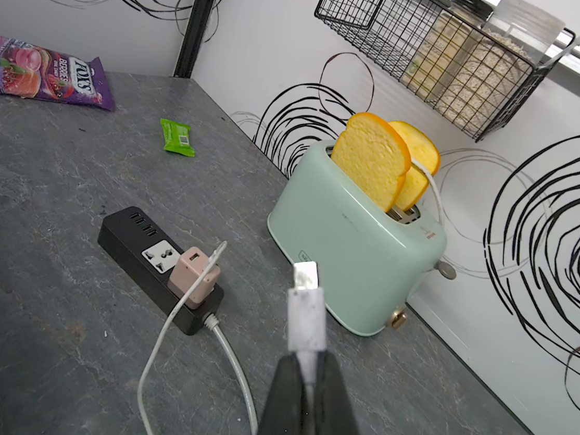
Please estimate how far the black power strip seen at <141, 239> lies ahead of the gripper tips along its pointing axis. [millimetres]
263mm.

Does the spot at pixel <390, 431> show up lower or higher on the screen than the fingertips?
In the camera image, the spot at pixel <390, 431> appears lower than the fingertips.

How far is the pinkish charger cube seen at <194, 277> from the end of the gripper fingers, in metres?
The gap is 0.280m.

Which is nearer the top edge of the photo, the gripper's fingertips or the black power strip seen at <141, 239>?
The black power strip seen at <141, 239> is nearer the top of the photo than the gripper's fingertips.

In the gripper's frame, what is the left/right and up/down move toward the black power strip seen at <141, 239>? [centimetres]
You'd move 19.2cm to the left and 15.6cm down.

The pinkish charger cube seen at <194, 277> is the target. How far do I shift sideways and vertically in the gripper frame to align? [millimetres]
Go 114mm to the left and 155mm down.

